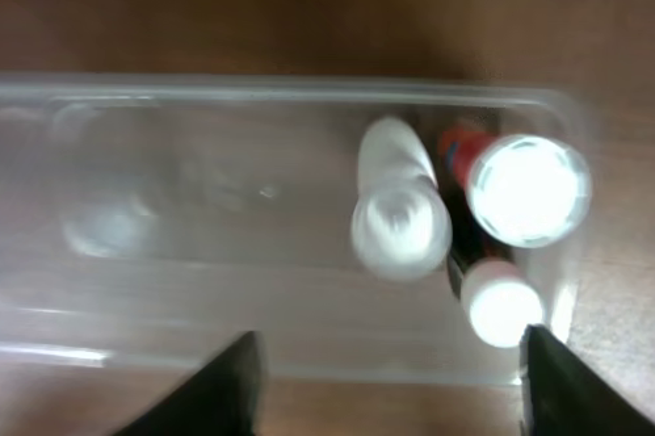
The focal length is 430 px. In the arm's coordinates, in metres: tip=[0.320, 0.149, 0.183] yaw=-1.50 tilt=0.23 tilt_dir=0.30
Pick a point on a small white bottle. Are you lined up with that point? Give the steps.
Small white bottle: pixel (395, 205)
Going straight down, the gripper lands at: (392, 191)
Error right in the image ~ 0.003 m
Error up in the image ~ 0.019 m (measured in the arm's xy plane; from this camera angle, the point appears below the landing spot)
Image right, in the arm's axes = (cos(yaw), sin(yaw)) = (cos(-1.50), sin(-1.50)) = (0.071, -0.997)
Image up, in the arm's axes = (-sin(yaw), cos(yaw)) = (0.997, 0.071)
Move = error right * image right + error up * image up = 0.003 * (0.071, -0.997) + 0.019 * (0.997, 0.071) = (0.019, -0.002) m
Target = tip + move = (0.320, 0.149) + (0.019, -0.002) = (0.339, 0.147) m
Length of the move = sqrt(0.019**2 + (-0.002)**2) = 0.019 m
Lined up (within 0.02 m)? 0.019 < 0.02, so yes
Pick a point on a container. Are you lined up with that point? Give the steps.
Container: pixel (159, 192)
Going straight down, the gripper lands at: (392, 191)
Error right in the image ~ -0.159 m
Error up in the image ~ -0.003 m
Image right, in the arm's axes = (cos(yaw), sin(yaw)) = (cos(-1.50), sin(-1.50)) = (0.071, -0.997)
Image up, in the arm's axes = (-sin(yaw), cos(yaw)) = (0.997, 0.071)
Move = error right * image right + error up * image up = -0.159 * (0.071, -0.997) + (-0.003) * (0.997, 0.071) = (-0.014, 0.158) m
Target = tip + move = (0.320, 0.149) + (-0.014, 0.158) = (0.306, 0.307) m
Length of the move = sqrt((-0.014)**2 + 0.158**2) = 0.159 m
Lined up (within 0.02 m)? 0.159 >= 0.02, so no
